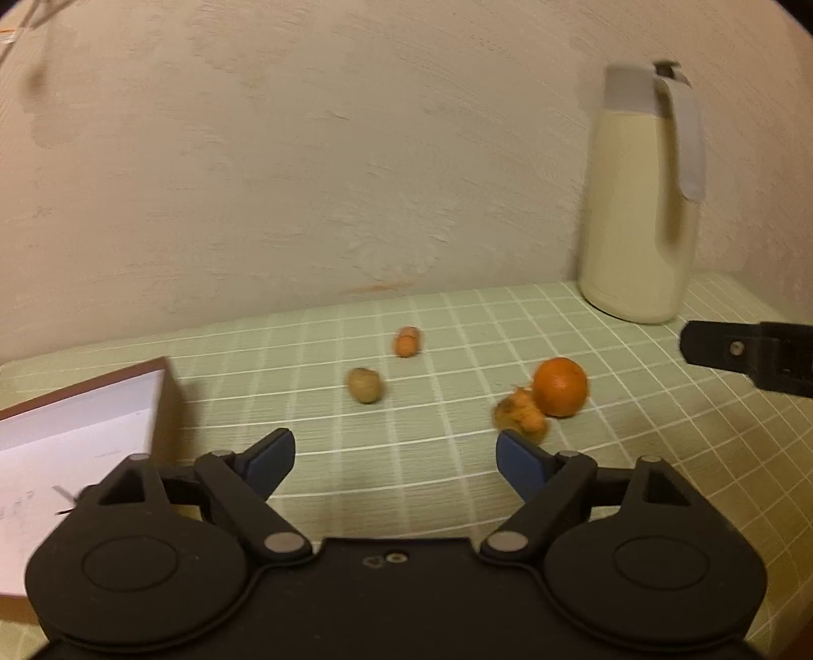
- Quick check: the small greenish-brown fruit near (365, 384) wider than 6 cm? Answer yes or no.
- no
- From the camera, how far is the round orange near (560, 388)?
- 23.1 cm
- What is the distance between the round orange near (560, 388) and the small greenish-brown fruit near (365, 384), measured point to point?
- 13.4 cm
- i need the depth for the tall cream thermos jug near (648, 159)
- 25.4 cm
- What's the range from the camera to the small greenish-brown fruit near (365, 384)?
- 26.6 cm
